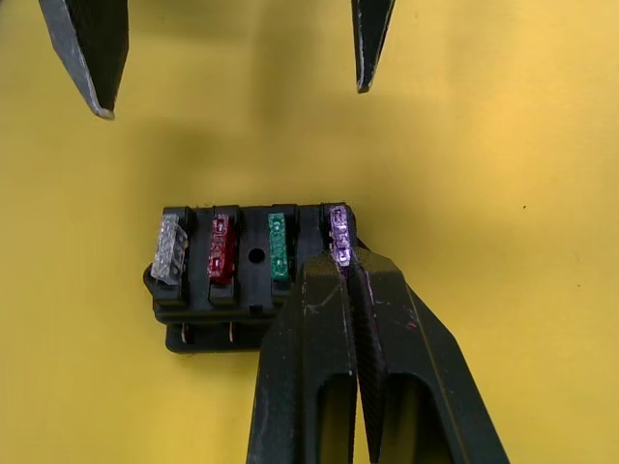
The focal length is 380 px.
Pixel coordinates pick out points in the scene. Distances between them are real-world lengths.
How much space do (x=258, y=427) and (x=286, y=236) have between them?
6.9 cm

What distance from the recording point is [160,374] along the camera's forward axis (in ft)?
0.41

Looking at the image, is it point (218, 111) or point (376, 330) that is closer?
point (376, 330)

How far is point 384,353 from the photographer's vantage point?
0.06 m

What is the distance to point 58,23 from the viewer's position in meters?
0.09

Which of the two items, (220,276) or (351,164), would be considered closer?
(220,276)

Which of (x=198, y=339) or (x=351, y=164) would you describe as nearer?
(x=198, y=339)

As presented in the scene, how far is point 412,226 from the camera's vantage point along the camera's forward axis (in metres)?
0.14

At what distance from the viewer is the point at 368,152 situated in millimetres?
151

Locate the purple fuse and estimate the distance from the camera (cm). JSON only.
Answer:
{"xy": [338, 223], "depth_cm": 10.9}

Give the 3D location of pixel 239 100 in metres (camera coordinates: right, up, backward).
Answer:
(-0.030, 0.055, -0.164)

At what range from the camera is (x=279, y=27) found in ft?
0.59

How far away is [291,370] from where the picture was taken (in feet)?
0.20

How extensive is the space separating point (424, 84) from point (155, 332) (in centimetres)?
14.7

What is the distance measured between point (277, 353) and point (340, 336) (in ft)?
0.04

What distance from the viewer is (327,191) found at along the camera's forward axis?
145 millimetres

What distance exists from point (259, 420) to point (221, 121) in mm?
131

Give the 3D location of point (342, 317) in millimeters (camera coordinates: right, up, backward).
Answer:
(6, -16, -67)
